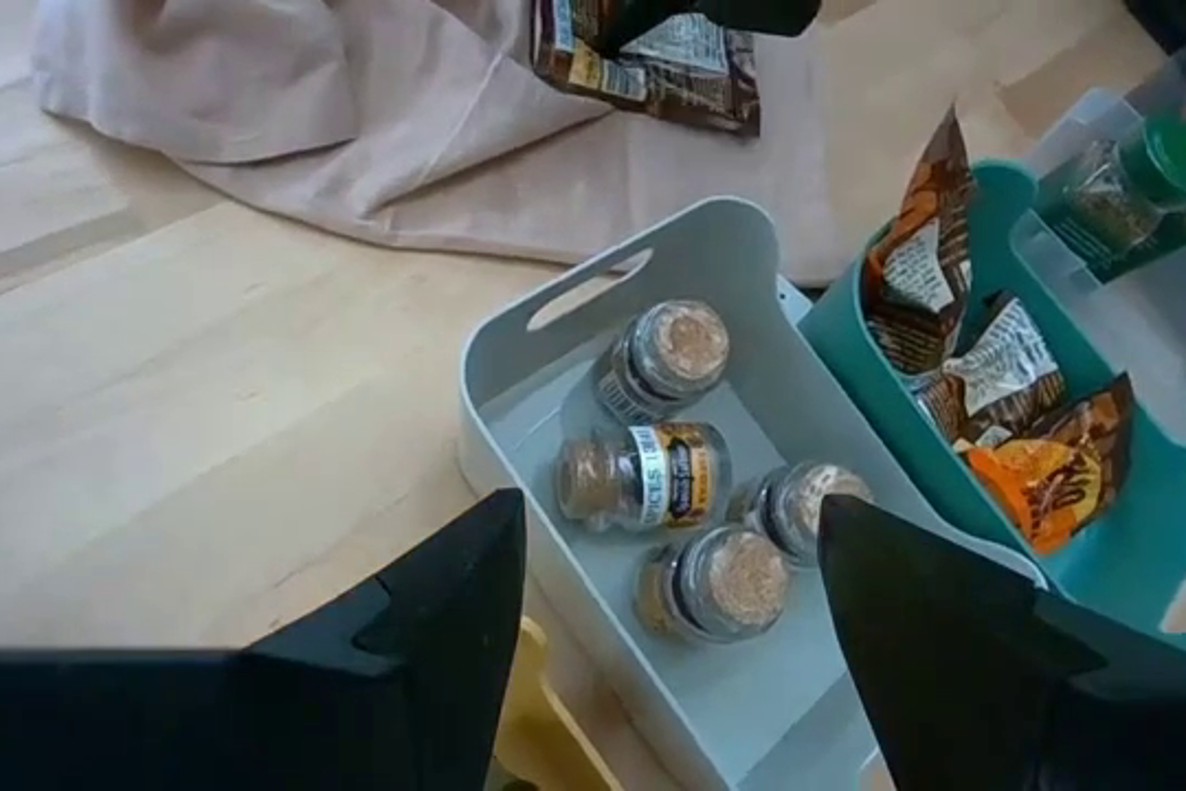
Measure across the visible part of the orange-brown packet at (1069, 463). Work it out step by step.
True size ≈ 5.4 cm
Opposite edges: (1047, 418), (1095, 517)
Apparent size = √((1095 − 1047)² + (517 − 418)²) = 110 px
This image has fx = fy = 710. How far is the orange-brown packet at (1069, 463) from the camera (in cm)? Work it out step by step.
Depth = focal length × true size / apparent size = 710 × 5.4 / 110 = 34.9 cm
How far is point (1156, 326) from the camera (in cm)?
43.6
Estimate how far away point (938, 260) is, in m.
0.280
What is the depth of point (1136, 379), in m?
0.422
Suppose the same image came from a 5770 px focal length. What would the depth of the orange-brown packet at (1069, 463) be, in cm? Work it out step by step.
Depth = focal length × true size / apparent size = 5770 × 5.4 / 110 = 283.3 cm
